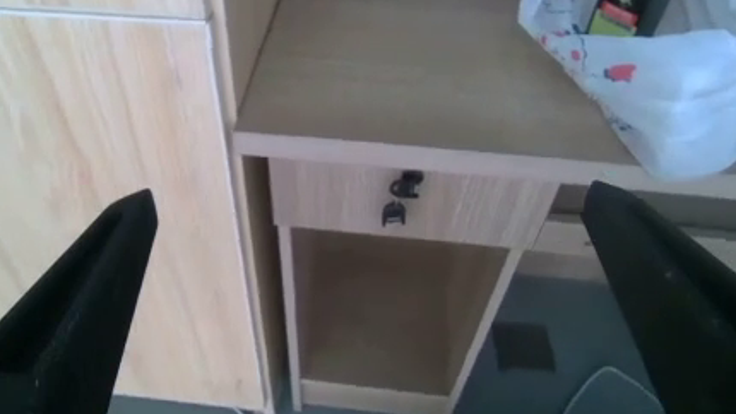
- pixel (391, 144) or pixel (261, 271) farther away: pixel (261, 271)
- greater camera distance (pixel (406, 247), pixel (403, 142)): pixel (406, 247)
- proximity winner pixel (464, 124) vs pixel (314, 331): pixel (464, 124)
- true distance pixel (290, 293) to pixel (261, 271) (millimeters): 60
